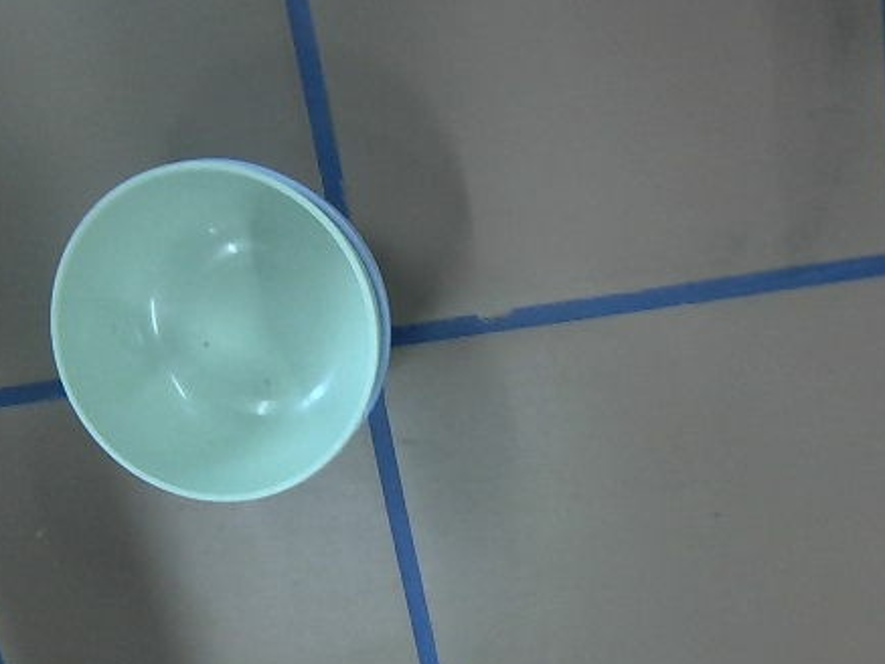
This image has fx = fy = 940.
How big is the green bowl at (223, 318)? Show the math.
True span ≈ 13.5 cm
Opposite edges: (79, 225), (353, 430)
Span in the image = √((353 - 79)² + (430 - 225)²) = 342 px
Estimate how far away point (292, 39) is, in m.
0.40
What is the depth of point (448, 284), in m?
0.43
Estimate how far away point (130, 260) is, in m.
0.40
